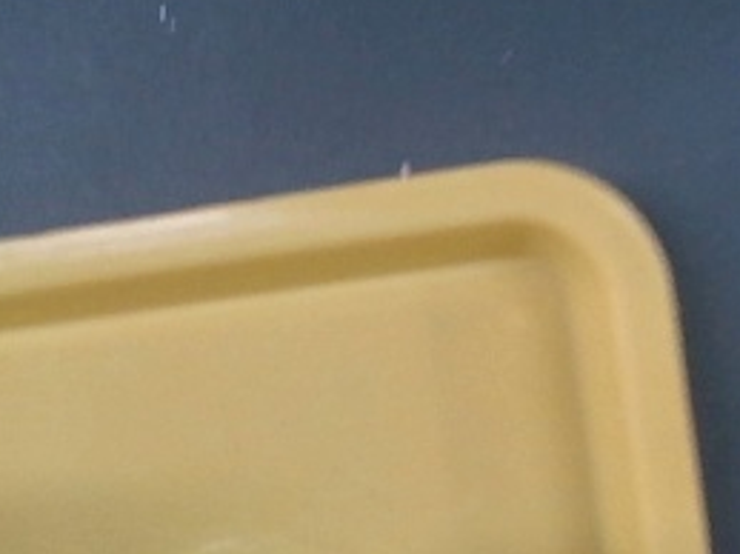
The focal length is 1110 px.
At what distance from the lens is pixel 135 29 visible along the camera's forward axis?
0.302 metres

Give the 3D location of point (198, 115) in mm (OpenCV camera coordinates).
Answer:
(-47, -44, 301)

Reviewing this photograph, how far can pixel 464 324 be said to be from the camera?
11.57 inches

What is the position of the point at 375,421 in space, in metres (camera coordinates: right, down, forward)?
(0.001, 0.039, 0.297)

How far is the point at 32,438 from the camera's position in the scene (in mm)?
308

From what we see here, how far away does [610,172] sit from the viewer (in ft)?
0.953

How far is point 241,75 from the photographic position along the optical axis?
0.983ft

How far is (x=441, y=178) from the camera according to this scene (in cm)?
27.4

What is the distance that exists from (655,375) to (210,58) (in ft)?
0.470

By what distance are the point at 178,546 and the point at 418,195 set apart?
0.119 metres

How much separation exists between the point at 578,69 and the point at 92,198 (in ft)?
0.445

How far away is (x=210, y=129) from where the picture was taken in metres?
0.301

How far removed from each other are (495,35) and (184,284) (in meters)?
0.105

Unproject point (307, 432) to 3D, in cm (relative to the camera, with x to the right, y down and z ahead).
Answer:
(-1.7, 4.2, 29.9)

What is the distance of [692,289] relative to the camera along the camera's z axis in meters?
0.289

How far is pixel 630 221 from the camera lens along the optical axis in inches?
10.53

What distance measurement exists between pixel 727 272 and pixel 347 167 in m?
0.103

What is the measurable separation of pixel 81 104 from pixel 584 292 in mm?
146
